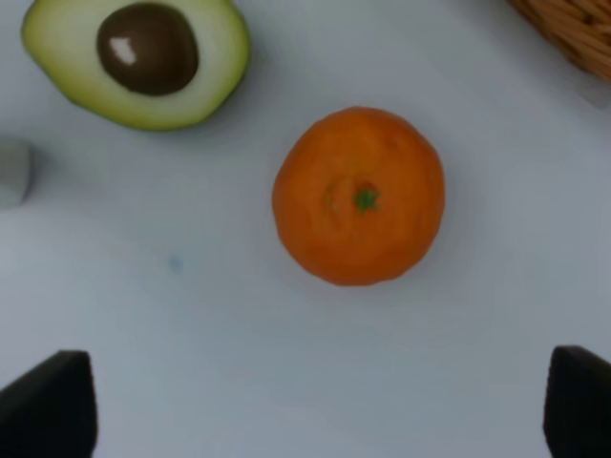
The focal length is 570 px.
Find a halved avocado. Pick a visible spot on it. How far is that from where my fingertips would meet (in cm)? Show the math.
Where the fingertips would meet: pixel (328, 380), depth ≈ 12.0 cm
Halved avocado: pixel (138, 57), depth ≈ 21.6 cm
Forward = object depth - fingertip depth = 21.6 - 12.0 = 9.6 cm
Right of the fingertips ≈ -6.7 cm
Down from the fingertips ≈ -9.6 cm
Straight-line distance = sqrt(forward^2 + right^2 + down^2) = sqrt(9.6^2 + (-6.7)^2 + (-9.6)^2) = 15.1 cm
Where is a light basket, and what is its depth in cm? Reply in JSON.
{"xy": [573, 32], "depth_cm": 23.1}
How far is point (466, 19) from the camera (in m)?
0.291
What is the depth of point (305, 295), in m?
0.282
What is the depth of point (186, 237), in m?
0.272
